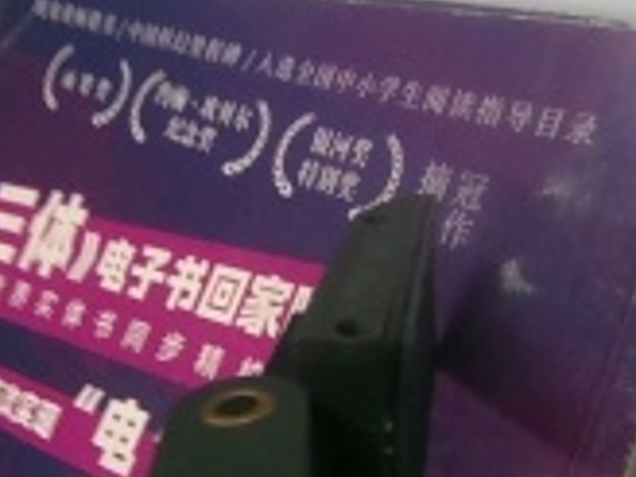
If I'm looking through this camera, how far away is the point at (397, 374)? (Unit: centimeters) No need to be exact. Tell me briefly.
Estimated at 7 cm.

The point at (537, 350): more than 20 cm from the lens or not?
Nope.

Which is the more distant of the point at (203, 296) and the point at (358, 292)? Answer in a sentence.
The point at (203, 296) is farther.

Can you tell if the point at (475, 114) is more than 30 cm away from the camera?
Nope.

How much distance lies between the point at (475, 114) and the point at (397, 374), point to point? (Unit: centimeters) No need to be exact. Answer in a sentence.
The distance is about 5 cm.

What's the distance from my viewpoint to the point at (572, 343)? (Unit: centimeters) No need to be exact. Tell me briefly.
Estimated at 9 cm.

